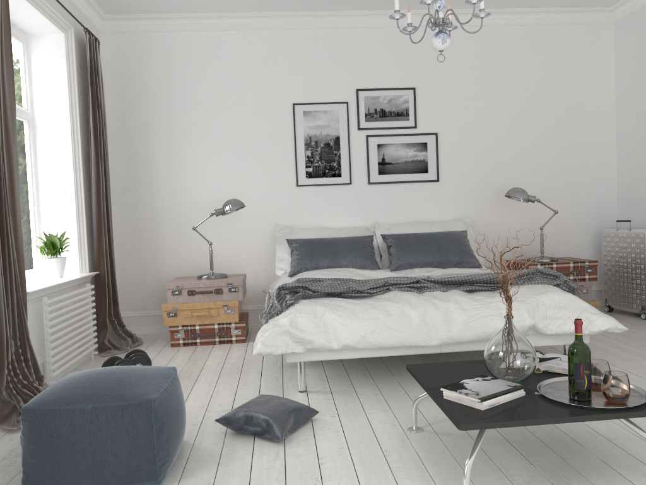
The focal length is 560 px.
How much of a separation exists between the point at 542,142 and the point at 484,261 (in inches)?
52.9

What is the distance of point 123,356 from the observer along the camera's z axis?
4524 mm

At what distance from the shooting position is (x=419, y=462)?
2351 millimetres

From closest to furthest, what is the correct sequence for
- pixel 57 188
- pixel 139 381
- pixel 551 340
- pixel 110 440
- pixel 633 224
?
pixel 110 440
pixel 139 381
pixel 551 340
pixel 57 188
pixel 633 224

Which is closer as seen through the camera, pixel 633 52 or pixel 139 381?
pixel 139 381

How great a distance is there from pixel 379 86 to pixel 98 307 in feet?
10.9

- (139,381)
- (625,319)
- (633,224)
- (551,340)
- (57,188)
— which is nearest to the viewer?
(139,381)

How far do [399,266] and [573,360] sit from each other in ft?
9.30

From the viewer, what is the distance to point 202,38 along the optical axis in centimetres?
539

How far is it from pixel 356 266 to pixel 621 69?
11.2ft

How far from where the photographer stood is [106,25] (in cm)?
529

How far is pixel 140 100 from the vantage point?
536cm

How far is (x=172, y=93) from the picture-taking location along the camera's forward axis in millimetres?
5382

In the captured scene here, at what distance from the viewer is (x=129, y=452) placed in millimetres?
2151

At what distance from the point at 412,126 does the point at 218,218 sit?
6.95 ft

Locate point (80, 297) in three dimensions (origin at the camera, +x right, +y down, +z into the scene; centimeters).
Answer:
(-180, 41, 416)

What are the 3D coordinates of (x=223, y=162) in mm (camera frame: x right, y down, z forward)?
(-967, -777, 5446)

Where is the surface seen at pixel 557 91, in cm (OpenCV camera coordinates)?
(239, -154, 569)

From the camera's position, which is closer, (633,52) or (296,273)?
(296,273)

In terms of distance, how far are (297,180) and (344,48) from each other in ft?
4.53

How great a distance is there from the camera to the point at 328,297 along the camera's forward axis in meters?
3.79

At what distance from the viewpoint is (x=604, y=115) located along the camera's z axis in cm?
573
